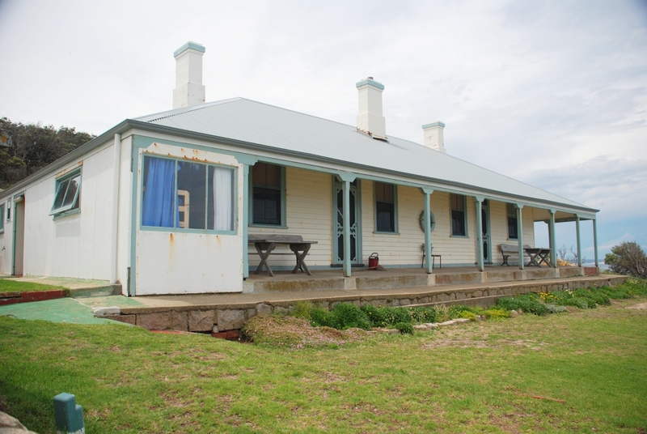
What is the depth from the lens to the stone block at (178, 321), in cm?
672.7
